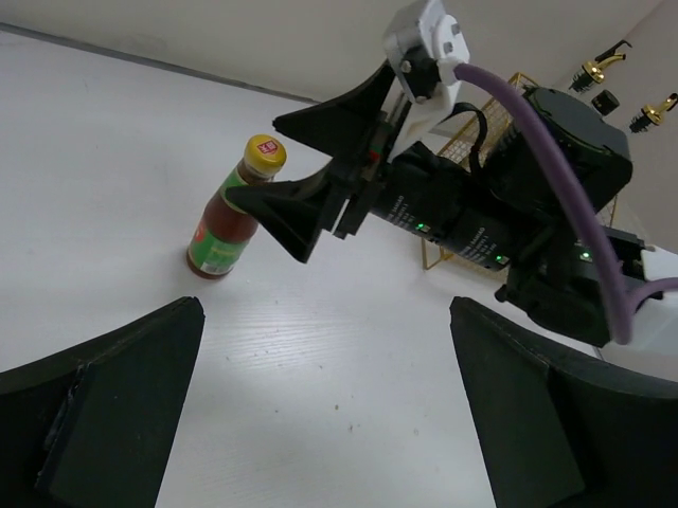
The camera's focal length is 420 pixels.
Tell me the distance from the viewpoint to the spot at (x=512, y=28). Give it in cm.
Looks like 72.4 cm.
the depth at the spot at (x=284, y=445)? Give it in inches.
It's about 16.1 in away.
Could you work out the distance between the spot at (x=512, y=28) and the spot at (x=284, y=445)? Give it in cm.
I'd say 76.1 cm.
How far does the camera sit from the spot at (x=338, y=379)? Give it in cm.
Looks like 47.3 cm.
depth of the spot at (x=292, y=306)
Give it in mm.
Approximately 491 mm.
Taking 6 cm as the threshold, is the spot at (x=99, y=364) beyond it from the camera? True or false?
true
